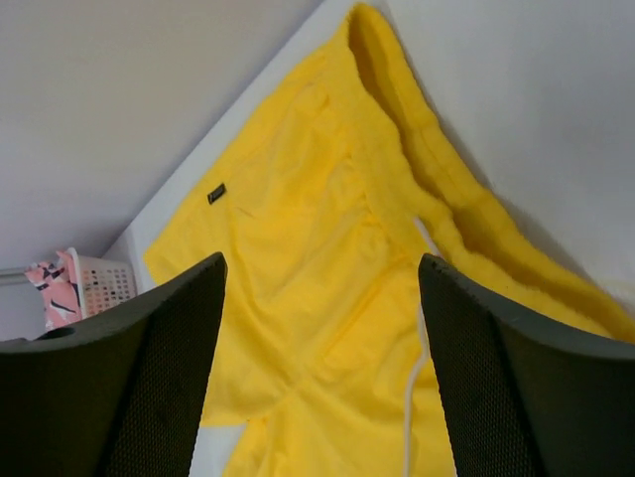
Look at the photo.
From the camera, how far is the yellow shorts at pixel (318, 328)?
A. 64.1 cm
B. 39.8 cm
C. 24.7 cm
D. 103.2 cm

B

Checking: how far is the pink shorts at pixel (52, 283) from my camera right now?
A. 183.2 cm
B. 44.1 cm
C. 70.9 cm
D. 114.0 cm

C

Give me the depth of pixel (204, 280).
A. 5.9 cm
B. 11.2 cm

B

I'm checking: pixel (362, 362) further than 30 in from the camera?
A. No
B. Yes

A

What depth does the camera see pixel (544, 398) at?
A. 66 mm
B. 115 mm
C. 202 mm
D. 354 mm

A

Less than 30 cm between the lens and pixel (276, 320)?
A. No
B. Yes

A

